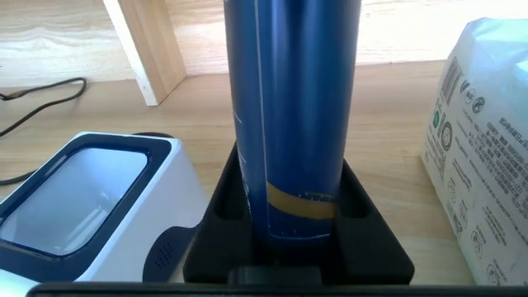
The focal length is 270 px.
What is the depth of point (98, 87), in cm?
44.6
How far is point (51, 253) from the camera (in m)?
0.120
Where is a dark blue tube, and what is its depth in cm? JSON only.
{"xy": [292, 36], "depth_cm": 4.8}
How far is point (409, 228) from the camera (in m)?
0.169
